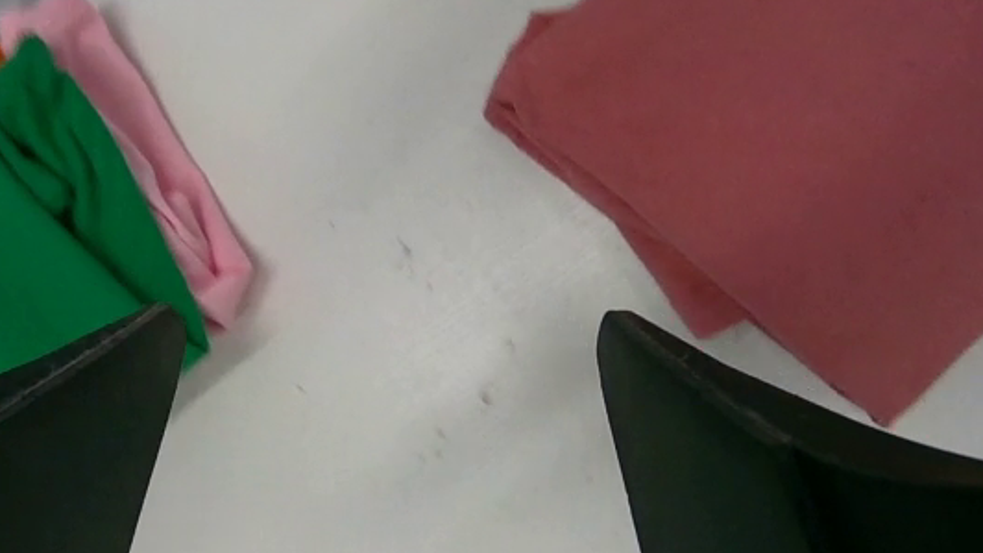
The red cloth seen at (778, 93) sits 0.310 meters from the camera.
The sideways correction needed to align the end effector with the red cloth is 0.162 meters to the right.
